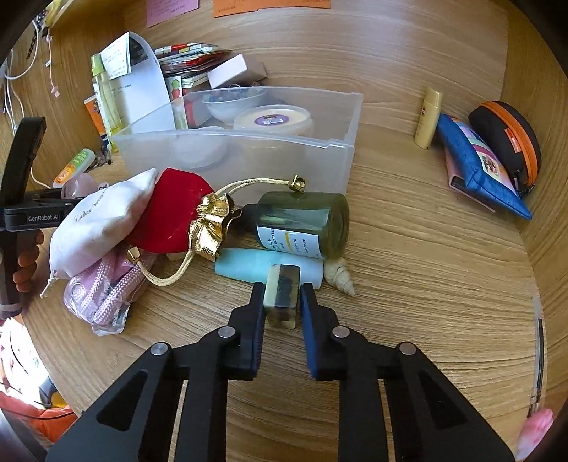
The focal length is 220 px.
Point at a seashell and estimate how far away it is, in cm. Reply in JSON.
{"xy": [342, 277], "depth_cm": 13.0}
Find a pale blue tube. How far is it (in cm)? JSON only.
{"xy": [245, 268], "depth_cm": 13.8}
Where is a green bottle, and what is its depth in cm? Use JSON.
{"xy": [305, 223], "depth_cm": 12.2}
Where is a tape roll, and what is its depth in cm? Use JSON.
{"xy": [271, 118], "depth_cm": 16.8}
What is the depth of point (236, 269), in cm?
13.9
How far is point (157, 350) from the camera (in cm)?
6.2
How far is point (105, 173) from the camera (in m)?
0.270
